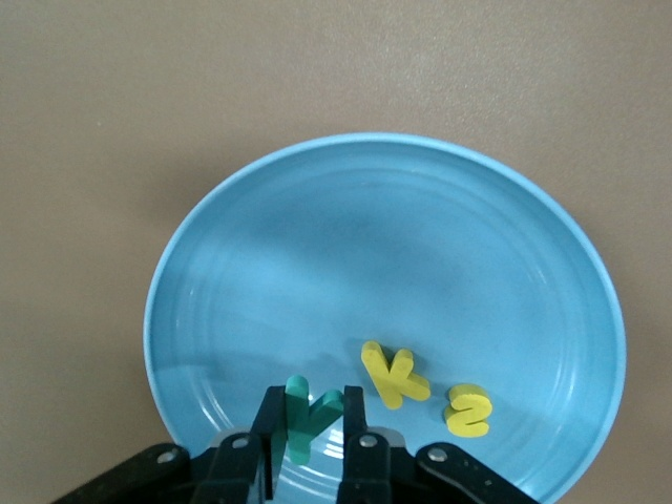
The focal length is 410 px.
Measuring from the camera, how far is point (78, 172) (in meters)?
0.18

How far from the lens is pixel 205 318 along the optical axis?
0.19m

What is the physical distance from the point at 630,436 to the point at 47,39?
1.040 feet

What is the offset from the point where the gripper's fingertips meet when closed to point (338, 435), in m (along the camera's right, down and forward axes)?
(0.010, 0.027, 0.039)

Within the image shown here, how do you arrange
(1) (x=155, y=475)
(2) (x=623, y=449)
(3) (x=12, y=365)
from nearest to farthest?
(1) (x=155, y=475) < (2) (x=623, y=449) < (3) (x=12, y=365)

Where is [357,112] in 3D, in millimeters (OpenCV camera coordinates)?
(7, -59, 165)

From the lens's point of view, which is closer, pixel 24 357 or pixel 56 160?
pixel 56 160

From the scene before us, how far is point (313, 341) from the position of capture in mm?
192

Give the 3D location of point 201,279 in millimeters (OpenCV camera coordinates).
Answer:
(-61, 10, 180)

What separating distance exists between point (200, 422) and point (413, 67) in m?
0.18

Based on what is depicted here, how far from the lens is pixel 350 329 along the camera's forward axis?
0.19 metres

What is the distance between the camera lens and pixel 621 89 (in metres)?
0.15

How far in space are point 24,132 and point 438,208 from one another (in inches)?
7.32

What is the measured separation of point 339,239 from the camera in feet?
0.58

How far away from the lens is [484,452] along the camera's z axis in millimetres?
197

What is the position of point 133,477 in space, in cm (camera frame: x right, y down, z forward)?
(-5.1, 5.5, 10.0)

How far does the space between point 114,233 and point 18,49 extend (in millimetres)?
84

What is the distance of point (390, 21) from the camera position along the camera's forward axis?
155 millimetres

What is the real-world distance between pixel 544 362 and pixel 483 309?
3.7 centimetres

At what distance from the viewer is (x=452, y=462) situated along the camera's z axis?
10.5 cm

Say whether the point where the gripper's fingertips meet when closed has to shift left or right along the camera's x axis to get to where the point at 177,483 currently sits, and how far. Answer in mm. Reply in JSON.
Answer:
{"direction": "left", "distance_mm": 32}

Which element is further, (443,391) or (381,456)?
(443,391)

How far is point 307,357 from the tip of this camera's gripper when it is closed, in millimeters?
33

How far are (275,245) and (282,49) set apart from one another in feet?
0.26

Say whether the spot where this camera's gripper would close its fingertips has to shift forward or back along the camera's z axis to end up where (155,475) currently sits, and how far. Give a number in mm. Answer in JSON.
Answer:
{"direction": "back", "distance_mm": 63}

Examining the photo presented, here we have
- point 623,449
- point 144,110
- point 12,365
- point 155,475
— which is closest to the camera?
point 155,475
